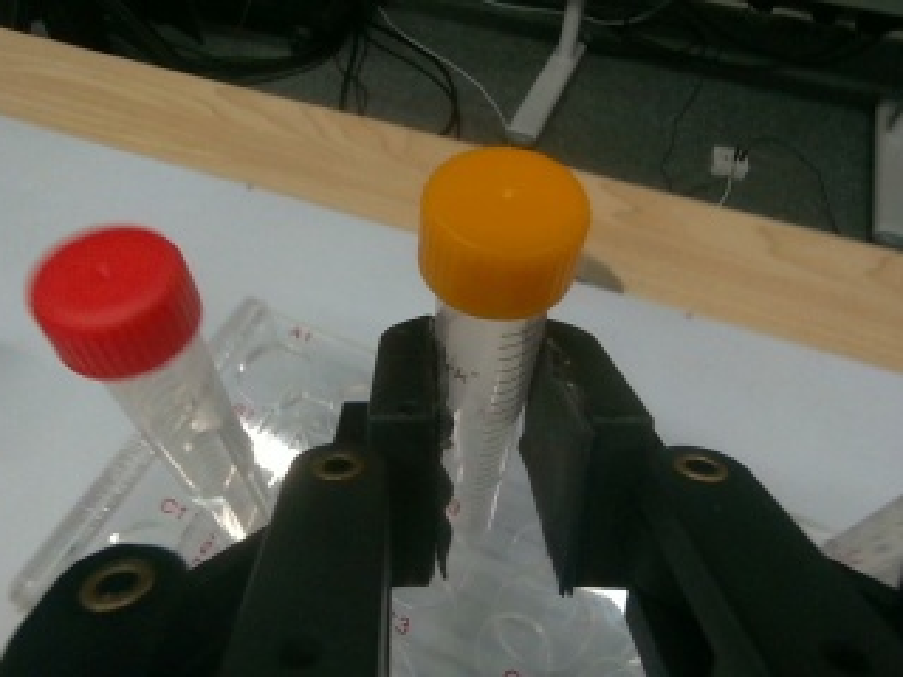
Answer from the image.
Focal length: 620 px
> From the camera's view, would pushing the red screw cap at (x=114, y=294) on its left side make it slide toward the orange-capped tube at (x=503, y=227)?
Yes.
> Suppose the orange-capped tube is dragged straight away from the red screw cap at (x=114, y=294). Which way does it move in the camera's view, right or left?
Right.
